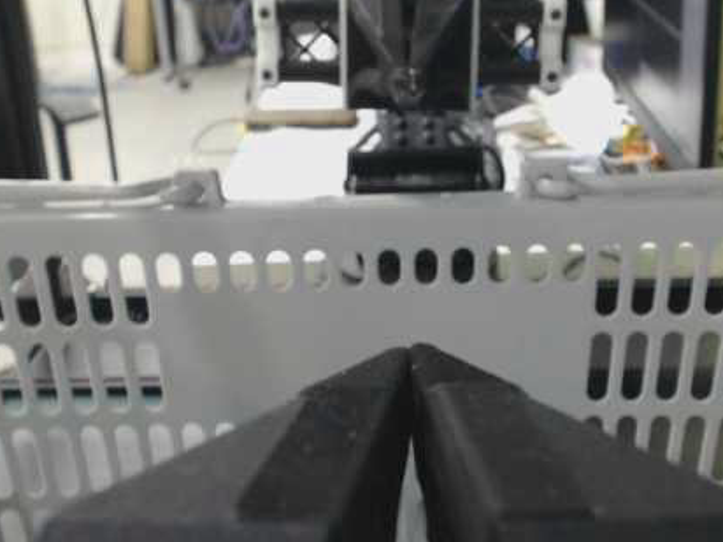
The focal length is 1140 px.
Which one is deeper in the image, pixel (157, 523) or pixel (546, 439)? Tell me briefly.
Of pixel (546, 439) and pixel (157, 523), the more remote from the camera is pixel (546, 439).

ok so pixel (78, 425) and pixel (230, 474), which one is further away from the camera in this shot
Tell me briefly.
In this photo, of pixel (78, 425) and pixel (230, 474), the more distant one is pixel (78, 425).

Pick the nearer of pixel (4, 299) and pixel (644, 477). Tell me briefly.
Comparing how far pixel (4, 299) and pixel (644, 477) are from the camera, the nearer is pixel (644, 477).

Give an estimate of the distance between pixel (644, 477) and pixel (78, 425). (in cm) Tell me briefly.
A string stretched from pixel (644, 477) to pixel (78, 425) would measure 36.7 cm.

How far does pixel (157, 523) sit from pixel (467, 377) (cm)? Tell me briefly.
Straight-line distance, pixel (467, 377) to pixel (157, 523): 5.7 cm.

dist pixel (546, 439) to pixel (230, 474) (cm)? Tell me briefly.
Straight-line distance, pixel (546, 439) to pixel (230, 474): 3.0 cm.

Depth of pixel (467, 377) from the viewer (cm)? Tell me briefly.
From where the picture was taken, pixel (467, 377) is about 13.5 cm away.

